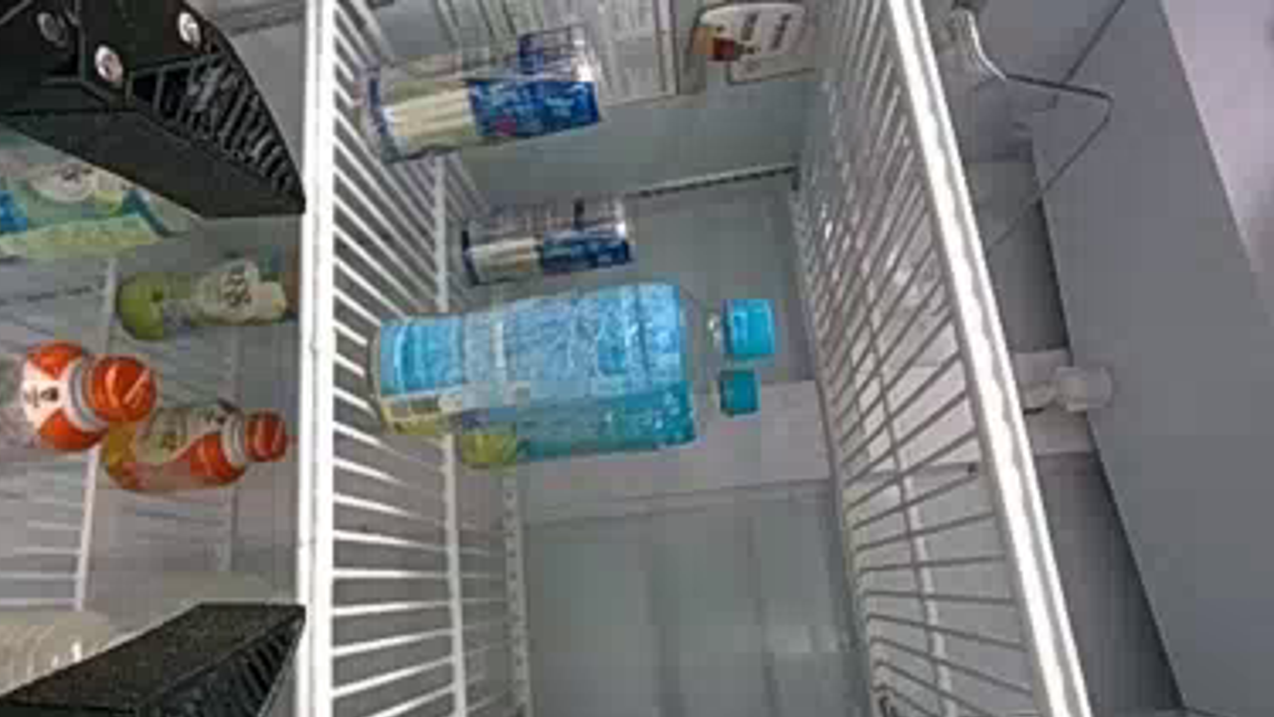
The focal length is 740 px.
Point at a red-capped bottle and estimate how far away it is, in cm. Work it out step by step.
Location: (39, 399)
Opposite edges: (47, 344), (57, 452)
Span in the image = √((57 − 47)² + (452 − 344)²) = 108 px
Real span ≈ 6.1 cm
Depth = focal length × real span ÷ span in the image = 740 × 6.1 ÷ 108 = 41.8 cm
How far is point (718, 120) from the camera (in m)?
0.58
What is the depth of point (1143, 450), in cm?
51.0
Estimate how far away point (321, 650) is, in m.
0.31
